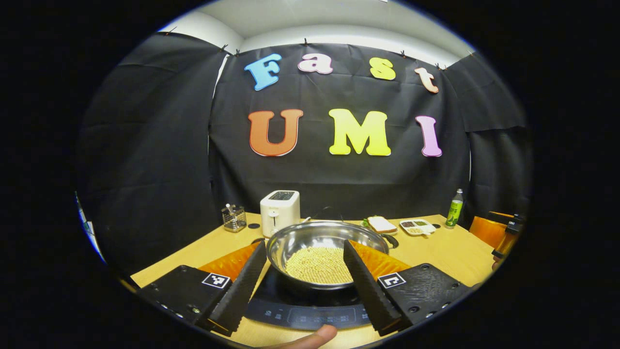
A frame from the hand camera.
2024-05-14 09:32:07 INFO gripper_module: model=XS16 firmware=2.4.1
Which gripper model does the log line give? The log line gives the gripper model as XS16.
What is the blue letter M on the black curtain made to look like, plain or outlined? The letter M on the curtain is yellow, not blue.
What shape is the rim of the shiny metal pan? Round.
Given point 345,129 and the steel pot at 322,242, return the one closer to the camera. the steel pot at 322,242
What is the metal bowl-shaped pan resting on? A black cooktop.
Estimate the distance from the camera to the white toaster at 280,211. about 54.6 centimetres
